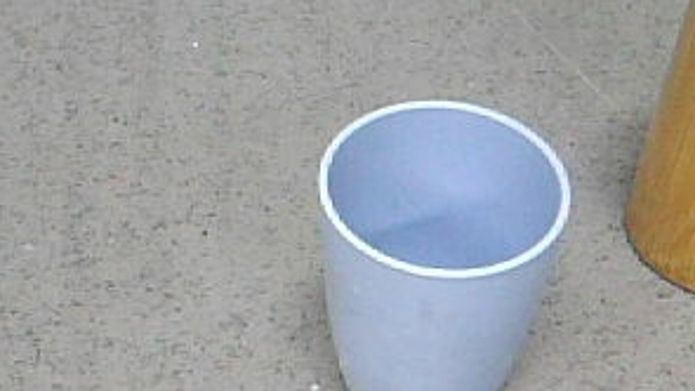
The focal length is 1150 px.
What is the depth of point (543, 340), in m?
0.456
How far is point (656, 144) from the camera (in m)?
0.457
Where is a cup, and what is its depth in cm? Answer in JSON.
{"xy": [441, 196], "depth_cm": 40.6}
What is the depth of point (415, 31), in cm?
58.4
